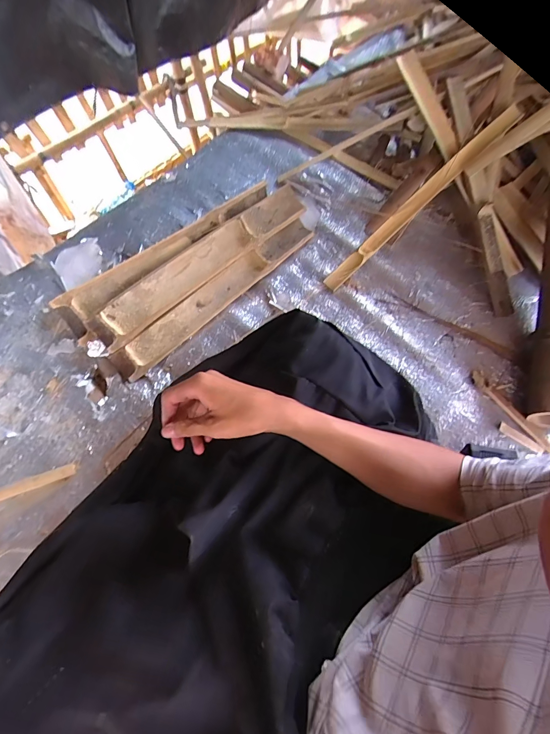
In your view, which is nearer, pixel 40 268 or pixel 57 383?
pixel 57 383

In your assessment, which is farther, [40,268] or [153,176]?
[153,176]

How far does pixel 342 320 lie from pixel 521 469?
0.442 metres

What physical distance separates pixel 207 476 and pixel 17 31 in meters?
1.150

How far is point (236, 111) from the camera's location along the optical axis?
40.92 inches

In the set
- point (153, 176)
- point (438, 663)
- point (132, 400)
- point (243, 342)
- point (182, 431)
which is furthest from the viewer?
point (153, 176)

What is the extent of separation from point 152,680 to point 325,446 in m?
0.295

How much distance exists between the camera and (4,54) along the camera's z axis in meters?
0.865

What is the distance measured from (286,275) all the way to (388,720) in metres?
0.701

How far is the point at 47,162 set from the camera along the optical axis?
1.226 metres

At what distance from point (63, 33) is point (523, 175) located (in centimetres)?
119.7

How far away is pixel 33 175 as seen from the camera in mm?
1236

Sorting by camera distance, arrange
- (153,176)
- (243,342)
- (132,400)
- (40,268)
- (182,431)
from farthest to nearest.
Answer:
(153,176) > (40,268) > (132,400) > (243,342) > (182,431)

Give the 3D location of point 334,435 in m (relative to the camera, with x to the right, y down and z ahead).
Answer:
(0.068, 0.079, 0.400)

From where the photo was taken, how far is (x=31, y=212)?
3.749ft

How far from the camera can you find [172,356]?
0.705 meters

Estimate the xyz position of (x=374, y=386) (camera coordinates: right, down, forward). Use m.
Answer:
(0.142, 0.028, 0.500)

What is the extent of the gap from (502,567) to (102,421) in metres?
0.622

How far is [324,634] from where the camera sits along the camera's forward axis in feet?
1.289

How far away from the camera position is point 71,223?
56.32 inches

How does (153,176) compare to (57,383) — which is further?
(153,176)

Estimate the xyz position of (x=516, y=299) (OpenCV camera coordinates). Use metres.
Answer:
(0.500, -0.139, 0.725)

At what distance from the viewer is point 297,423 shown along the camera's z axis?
15.37 inches
